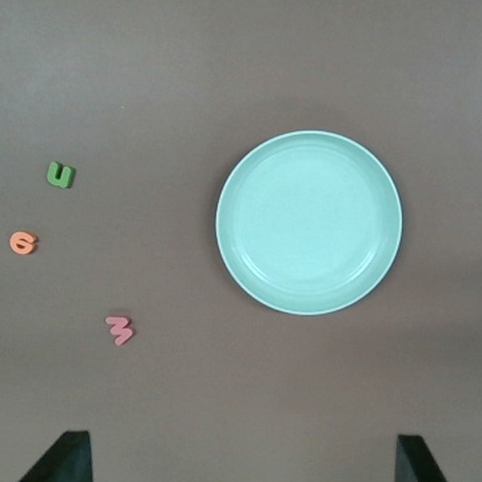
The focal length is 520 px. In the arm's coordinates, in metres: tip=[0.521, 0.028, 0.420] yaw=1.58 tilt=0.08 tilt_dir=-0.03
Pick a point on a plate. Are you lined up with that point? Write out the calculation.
Plate: pixel (310, 203)
Spot straight below the gripper: (269, 240)
Error right in the image ≈ 0.045 m
Error up in the image ≈ 0.041 m
Image right, in the arm's axes = (cos(yaw), sin(yaw)) = (cos(1.58), sin(1.58)) = (-0.009, 1.000)
Image up, in the arm's axes = (-sin(yaw), cos(yaw)) = (-1.000, -0.009)
Move = error right · image right + error up · image up = 0.045 · (-0.009, 1.000) + 0.041 · (-1.000, -0.009) = (-0.041, 0.045) m
Target = tip + move = (0.521, 0.028) + (-0.041, 0.045) = (0.480, 0.073) m
Length of the move = √((-0.041)² + 0.045²) = 0.061 m
Lined up (within 0.02 m)? 0.061 ≥ 0.02, so no
